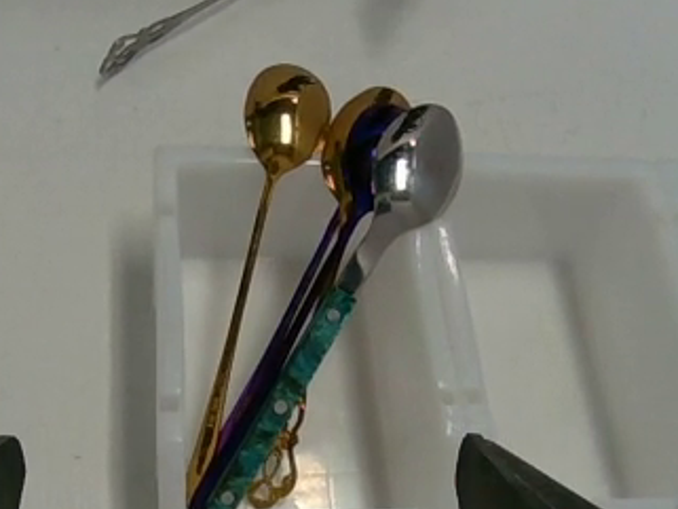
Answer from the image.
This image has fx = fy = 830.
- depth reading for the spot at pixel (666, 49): 23.5 in
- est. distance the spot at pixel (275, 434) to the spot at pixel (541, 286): 7.4 in
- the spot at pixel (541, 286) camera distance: 18.4 in
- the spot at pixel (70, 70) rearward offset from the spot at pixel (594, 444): 2.6 in
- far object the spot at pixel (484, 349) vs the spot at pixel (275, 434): the spot at pixel (484, 349)
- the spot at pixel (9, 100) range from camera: 18.3 in
